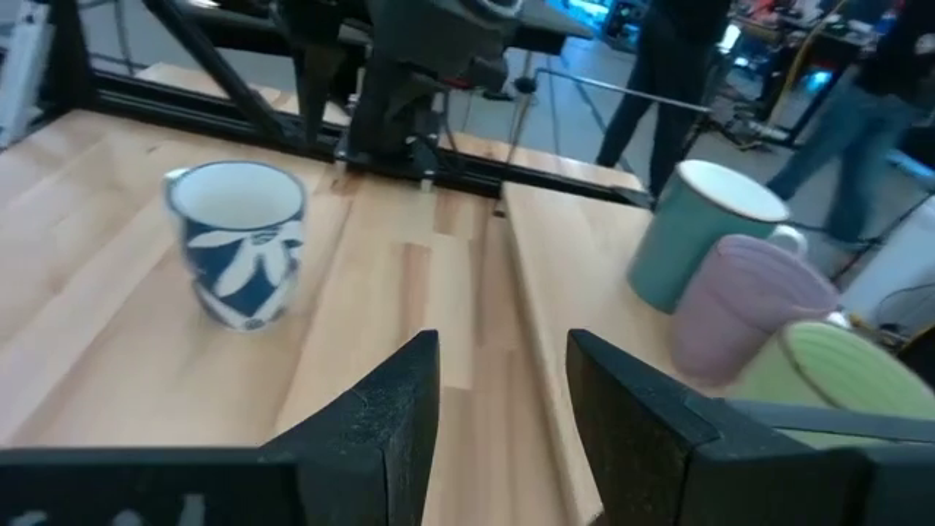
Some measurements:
Q1. How much does the white patterned mug at (235, 199) measure along its longest side? [centimeters] Tell me briefly.
A1. Probably 12.4 centimeters.

Q2. what is distance of the white patterned mug at (235, 199) to the camera
[centimeters] Tell me briefly.
A2. Estimated at 35.0 centimeters.

